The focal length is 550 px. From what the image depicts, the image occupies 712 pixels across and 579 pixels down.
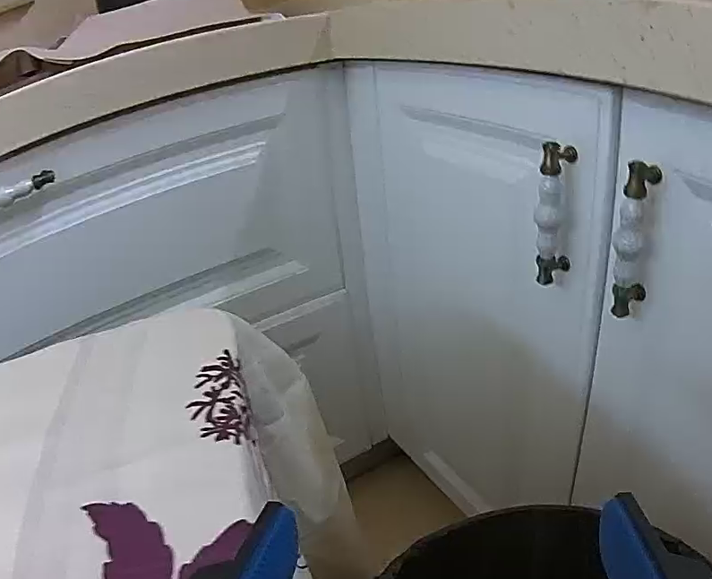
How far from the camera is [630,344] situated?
39.7cm

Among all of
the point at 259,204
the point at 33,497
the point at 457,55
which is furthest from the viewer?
the point at 259,204

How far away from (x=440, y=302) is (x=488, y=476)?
24.7 centimetres

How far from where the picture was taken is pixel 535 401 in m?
0.534

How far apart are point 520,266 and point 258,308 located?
374 mm

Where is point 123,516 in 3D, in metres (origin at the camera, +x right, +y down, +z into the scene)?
(-0.102, 0.090, 0.203)

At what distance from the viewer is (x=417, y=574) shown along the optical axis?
1.178 feet

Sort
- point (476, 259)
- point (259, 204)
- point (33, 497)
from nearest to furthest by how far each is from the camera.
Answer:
point (33, 497) → point (476, 259) → point (259, 204)

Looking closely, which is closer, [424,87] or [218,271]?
[424,87]

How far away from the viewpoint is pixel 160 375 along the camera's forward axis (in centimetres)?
29.2

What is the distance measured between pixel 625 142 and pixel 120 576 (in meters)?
0.391

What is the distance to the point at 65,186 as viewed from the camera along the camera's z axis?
0.545 meters

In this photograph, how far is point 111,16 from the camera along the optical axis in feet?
2.162

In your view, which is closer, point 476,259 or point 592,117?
point 592,117

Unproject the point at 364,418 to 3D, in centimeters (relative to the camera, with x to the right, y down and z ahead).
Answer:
(1.3, 21.5, 90.7)

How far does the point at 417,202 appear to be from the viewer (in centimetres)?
61.1

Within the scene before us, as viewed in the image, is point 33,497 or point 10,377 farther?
point 10,377

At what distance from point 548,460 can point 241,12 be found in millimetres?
700

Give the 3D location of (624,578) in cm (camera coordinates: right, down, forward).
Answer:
(5.1, 5.5, 8.6)

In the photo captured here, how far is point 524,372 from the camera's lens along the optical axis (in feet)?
1.753

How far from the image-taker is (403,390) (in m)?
0.818

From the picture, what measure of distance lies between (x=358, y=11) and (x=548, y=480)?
56.0 centimetres

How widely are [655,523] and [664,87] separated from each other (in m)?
0.381
